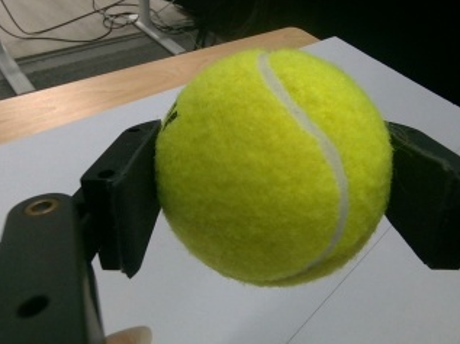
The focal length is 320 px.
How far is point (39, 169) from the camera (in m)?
0.289
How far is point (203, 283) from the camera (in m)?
0.242
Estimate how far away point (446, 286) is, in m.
0.282
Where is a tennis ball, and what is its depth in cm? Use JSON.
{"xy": [272, 161], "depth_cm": 7.3}
